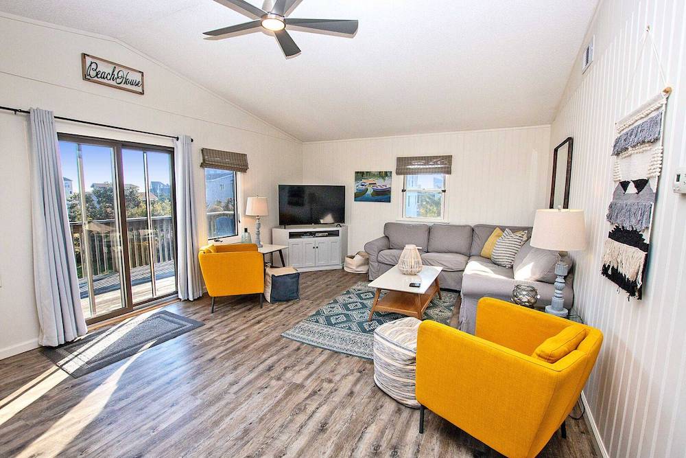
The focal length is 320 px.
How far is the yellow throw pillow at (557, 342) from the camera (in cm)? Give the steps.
Endpoints: (538, 358), (586, 328)
Actual span ≈ 26.4 cm
Apparent span = √((586 − 538)² + (358 − 328)²) = 57 px
Depth = focal length × actual span ÷ apparent span = 320 × 26.4 ÷ 57 = 148.2 cm
